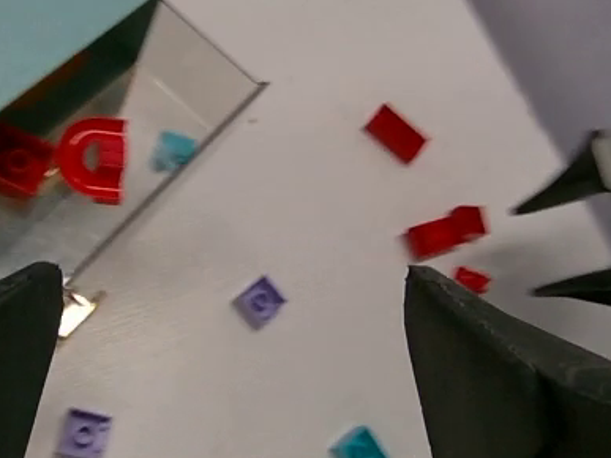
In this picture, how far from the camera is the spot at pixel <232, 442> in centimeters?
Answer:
50.0 cm
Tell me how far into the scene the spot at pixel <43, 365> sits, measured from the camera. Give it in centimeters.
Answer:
13.5 cm
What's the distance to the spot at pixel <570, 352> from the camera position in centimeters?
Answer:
9.5 cm
